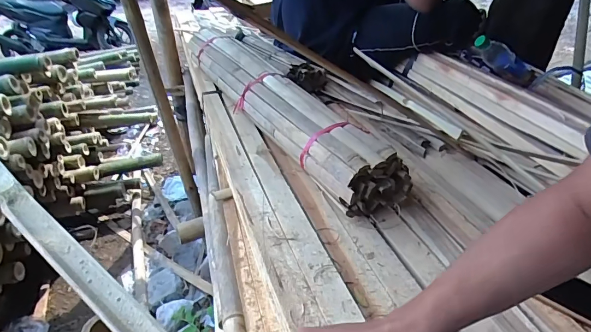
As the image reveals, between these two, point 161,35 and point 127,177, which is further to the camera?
point 127,177

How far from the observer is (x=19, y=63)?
199.3 centimetres

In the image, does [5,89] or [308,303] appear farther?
[5,89]

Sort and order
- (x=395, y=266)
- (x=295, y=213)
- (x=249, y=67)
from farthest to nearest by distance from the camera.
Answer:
(x=249, y=67)
(x=295, y=213)
(x=395, y=266)

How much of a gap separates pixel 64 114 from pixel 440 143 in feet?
5.781

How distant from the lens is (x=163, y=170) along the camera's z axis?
2.463 m

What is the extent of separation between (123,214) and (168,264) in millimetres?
612

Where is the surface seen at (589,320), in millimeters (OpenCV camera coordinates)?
(396, 208, 519)

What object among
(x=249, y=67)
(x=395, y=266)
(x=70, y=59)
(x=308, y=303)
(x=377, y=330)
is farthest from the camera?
(x=70, y=59)

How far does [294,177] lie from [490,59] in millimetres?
595

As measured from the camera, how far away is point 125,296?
379 millimetres

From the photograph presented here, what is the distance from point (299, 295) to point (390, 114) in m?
0.575

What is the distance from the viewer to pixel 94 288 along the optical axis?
0.388 m

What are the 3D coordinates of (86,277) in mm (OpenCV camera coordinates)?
(-216, 114, 397)

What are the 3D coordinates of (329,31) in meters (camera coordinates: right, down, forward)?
(0.104, -0.416, 1.195)

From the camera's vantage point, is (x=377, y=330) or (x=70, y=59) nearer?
(x=377, y=330)

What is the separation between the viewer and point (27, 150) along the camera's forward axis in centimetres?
143.4

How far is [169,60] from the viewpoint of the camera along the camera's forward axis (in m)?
1.966

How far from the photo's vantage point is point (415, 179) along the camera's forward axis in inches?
31.70

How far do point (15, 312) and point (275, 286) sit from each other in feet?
5.458

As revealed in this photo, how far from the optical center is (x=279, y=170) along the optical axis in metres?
0.801

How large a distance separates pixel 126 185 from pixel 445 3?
1.886m

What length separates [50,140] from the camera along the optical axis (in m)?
1.627
